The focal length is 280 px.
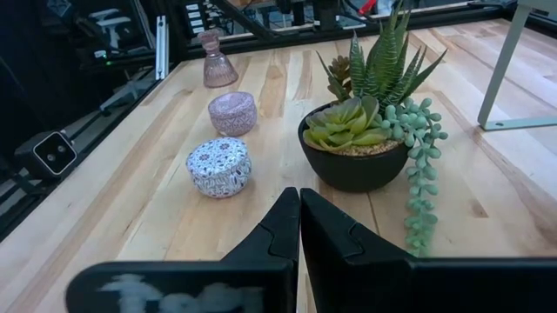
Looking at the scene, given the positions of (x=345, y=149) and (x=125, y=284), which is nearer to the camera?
(x=125, y=284)

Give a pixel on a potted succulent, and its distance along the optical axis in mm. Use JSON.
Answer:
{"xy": [365, 130], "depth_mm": 222}

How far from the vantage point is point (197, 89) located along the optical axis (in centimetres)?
53.4

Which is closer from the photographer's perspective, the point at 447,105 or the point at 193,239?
the point at 193,239

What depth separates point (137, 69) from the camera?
2.398 ft

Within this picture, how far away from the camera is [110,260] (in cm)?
24.3

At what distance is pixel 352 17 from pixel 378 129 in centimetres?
52.0

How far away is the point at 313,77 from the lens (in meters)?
0.493

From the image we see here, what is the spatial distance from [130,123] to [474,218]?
469 mm

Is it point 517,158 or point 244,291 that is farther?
point 517,158

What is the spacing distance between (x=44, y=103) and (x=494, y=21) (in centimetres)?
275.2

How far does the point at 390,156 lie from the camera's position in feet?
0.719

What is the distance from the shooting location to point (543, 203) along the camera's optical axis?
22.5 cm

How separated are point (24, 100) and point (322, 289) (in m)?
2.732

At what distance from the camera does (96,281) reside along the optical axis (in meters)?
0.033

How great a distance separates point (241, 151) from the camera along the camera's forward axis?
277 mm

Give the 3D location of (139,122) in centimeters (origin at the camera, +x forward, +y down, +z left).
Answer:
(45.7, -5.4, 22.2)

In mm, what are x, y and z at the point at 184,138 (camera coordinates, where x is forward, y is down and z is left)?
(392, -24, 129)
